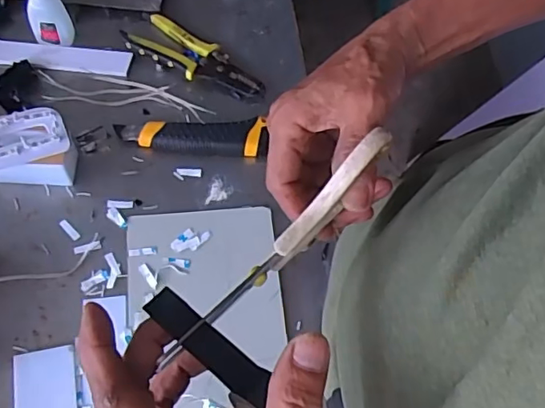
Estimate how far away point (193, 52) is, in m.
0.605
